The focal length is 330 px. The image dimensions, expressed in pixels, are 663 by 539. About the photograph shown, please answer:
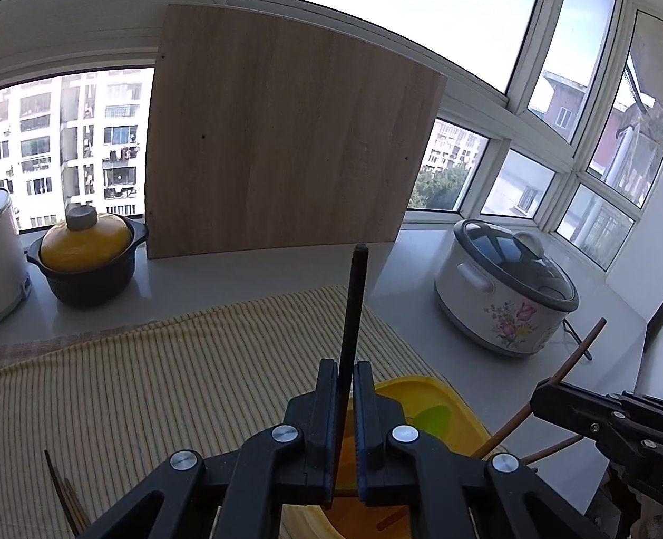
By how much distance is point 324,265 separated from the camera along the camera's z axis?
610 millimetres

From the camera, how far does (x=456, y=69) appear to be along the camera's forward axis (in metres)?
0.67

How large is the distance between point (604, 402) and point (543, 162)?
1438mm

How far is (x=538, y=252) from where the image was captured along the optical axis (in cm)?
49.0

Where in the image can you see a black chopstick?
[356, 303]

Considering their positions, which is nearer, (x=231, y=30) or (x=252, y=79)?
(x=231, y=30)

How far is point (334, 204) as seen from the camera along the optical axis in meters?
0.63

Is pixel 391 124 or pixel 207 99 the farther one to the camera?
pixel 391 124

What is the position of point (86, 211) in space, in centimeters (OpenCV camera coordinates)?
(-33.5, -8.4, 34.4)

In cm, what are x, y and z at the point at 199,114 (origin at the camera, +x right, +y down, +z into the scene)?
(-19.6, -23.1, 41.2)

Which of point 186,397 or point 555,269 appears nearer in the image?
point 186,397

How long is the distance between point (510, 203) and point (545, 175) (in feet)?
1.13

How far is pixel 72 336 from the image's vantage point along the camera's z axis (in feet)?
1.03

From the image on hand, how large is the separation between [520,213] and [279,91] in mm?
1395

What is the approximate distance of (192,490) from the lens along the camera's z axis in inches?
2.08

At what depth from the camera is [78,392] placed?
25.9cm

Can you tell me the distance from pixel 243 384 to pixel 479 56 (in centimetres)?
99.2

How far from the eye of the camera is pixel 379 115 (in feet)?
1.86
